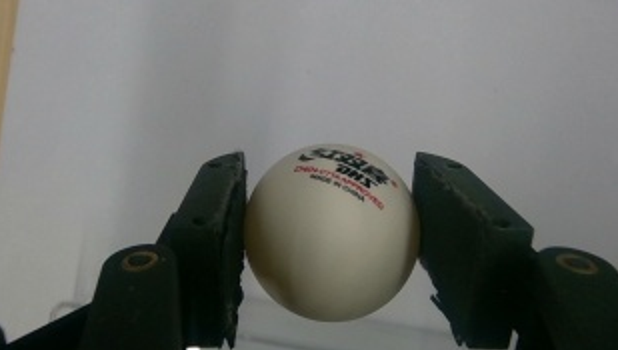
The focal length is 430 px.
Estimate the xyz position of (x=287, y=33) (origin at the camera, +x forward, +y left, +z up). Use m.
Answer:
(0.304, 0.016, 0.101)

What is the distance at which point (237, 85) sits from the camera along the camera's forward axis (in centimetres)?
31.0

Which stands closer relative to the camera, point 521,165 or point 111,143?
point 521,165

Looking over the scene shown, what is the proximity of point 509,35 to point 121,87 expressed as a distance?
278 millimetres

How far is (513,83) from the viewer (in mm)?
286

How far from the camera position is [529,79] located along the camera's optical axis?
0.285 m

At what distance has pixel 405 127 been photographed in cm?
29.5

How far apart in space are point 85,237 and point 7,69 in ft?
0.522

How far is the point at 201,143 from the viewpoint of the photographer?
315 millimetres

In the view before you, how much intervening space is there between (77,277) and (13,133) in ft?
0.417

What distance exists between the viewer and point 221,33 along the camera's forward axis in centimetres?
31.1

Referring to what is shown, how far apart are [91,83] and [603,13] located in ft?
1.183

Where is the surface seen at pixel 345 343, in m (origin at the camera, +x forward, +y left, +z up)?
(0.303, -0.024, -0.115)

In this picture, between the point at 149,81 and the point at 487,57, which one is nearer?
the point at 487,57

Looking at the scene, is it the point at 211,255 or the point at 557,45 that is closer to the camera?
the point at 211,255

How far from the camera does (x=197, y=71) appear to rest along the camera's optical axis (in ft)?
1.029

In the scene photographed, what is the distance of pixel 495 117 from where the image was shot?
28.8 centimetres

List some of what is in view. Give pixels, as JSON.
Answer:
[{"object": "white ping-pong ball", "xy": [333, 231]}]
